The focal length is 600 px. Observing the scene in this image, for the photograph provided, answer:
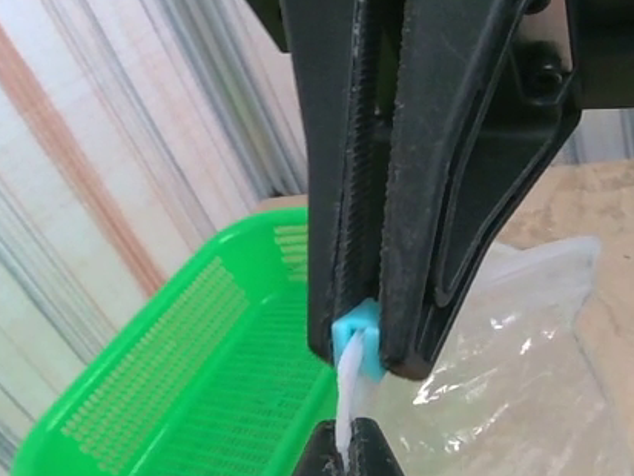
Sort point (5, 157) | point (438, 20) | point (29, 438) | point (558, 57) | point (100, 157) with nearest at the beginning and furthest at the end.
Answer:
1. point (438, 20)
2. point (558, 57)
3. point (29, 438)
4. point (5, 157)
5. point (100, 157)

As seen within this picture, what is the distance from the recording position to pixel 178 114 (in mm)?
880

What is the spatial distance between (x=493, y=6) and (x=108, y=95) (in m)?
0.771

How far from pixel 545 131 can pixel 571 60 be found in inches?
0.59

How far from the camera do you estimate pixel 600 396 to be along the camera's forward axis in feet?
1.413

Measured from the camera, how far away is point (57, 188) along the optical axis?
718 millimetres

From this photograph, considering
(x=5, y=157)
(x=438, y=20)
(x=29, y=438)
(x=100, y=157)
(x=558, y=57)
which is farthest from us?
(x=100, y=157)

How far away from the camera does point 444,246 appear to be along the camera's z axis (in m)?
0.101

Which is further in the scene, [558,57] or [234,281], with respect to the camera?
[234,281]

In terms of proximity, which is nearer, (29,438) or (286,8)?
(286,8)

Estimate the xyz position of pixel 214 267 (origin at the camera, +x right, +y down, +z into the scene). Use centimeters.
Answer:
(-11.5, 3.4, 67.8)

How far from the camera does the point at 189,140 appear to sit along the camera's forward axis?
2.932 feet

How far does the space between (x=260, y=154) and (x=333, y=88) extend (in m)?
0.907

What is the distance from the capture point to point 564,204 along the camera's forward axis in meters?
0.652

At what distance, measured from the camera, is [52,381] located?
2.286ft

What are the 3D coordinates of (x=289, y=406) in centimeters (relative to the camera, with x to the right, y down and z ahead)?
(-2.5, 15.6, 55.4)

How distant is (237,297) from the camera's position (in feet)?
2.276

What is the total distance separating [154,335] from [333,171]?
0.546m

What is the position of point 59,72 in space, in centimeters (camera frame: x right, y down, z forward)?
(-31.0, -19.9, 72.7)

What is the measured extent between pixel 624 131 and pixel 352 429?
75.8 centimetres

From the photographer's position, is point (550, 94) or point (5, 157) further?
point (5, 157)

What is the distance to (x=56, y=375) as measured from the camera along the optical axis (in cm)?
69.9

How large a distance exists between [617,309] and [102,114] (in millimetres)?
638
